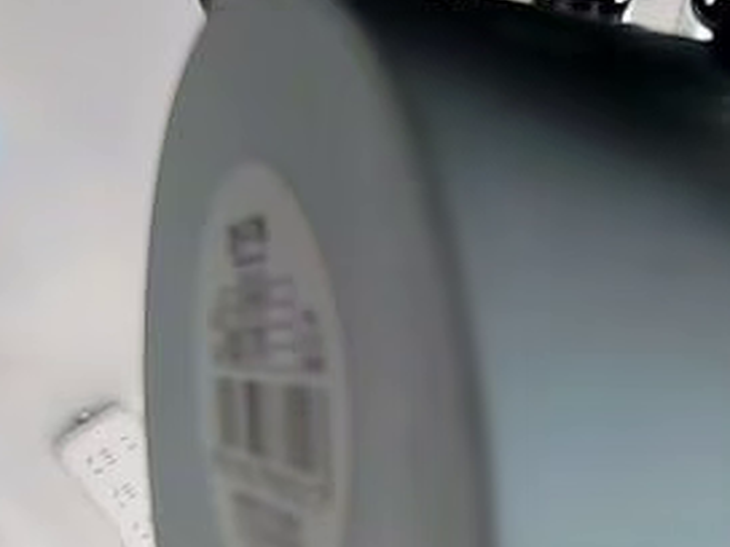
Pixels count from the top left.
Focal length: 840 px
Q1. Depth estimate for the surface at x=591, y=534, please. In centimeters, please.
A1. Roughly 5.6cm from the viewpoint.

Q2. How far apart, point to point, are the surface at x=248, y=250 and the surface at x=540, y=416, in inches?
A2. 1.6in or so.

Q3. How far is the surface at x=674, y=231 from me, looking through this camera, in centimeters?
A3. It's roughly 6.4cm from the lens.

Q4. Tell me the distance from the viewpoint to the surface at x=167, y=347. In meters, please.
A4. The depth is 0.112m.

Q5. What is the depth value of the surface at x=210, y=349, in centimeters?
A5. 9.9cm or so.

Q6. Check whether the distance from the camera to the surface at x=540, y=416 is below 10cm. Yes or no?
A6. Yes.

